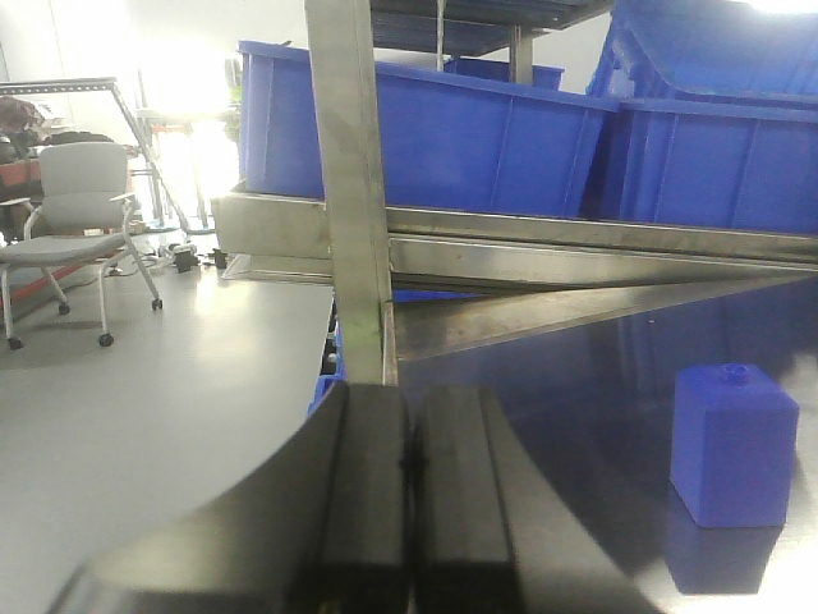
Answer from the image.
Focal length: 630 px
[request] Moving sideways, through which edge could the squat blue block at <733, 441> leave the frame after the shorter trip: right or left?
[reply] right
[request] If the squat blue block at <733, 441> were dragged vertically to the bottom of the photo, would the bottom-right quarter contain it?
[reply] yes
